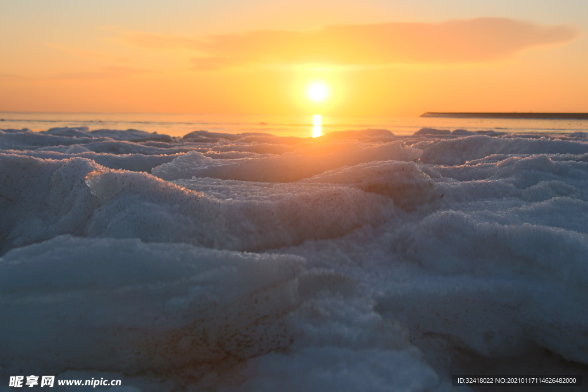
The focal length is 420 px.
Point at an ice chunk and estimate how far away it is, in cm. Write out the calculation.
Location: (286, 163)
Edge pixels: (154, 174), (420, 151)
Apparent size = √((420 − 154)² + (174 − 151)²) = 267 px
Physical size ≈ 100.0 cm
Depth = focal length × physical size / apparent size = 420 × 100.0 / 267 = 157.3 cm
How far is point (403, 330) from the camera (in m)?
0.81
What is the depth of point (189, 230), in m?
0.91
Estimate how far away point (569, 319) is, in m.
0.81
